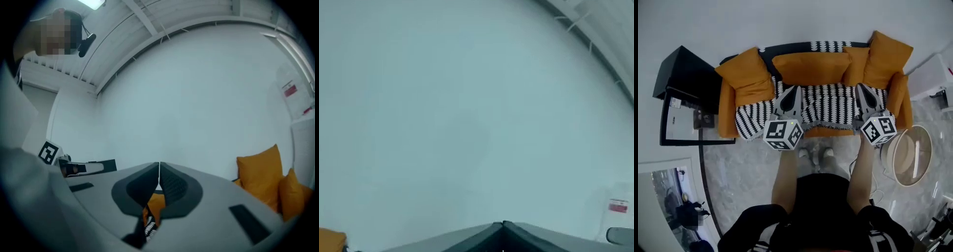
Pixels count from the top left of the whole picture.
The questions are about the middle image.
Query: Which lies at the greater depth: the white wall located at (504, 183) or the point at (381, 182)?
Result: the white wall located at (504, 183)
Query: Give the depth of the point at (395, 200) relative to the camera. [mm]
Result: 469 millimetres
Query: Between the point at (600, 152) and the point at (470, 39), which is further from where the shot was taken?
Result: the point at (600, 152)
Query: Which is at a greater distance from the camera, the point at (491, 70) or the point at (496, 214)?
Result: the point at (491, 70)
